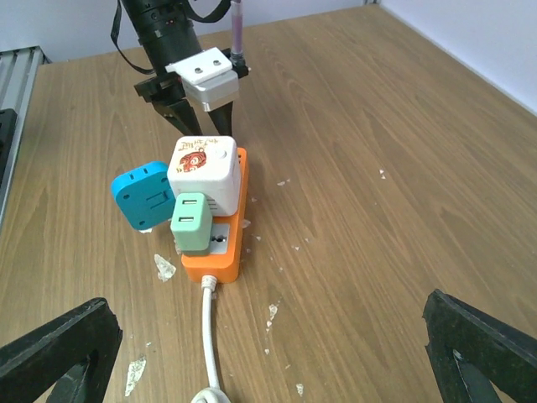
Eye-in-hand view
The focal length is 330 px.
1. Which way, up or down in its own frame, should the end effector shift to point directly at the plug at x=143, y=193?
down
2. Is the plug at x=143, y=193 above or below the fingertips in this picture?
above
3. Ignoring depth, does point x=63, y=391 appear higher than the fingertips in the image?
no
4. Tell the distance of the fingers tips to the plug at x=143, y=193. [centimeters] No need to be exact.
roughly 24 cm
